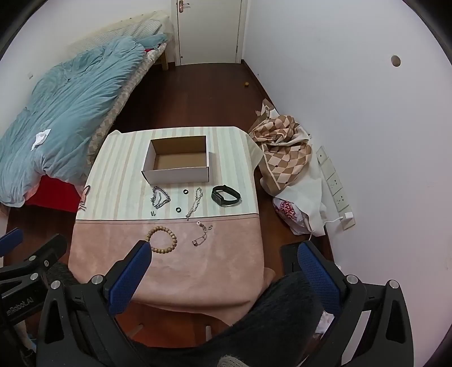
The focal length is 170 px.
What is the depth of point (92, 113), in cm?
52.3
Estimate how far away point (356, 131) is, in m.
0.530
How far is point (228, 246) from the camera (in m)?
0.413
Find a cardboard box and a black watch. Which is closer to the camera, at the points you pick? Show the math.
Cardboard box: at (179, 159), depth: about 53.0 cm
Black watch: at (217, 196), depth: about 44.3 cm
Compare the depths: 44.3 < 53.0
Closer to the camera: black watch
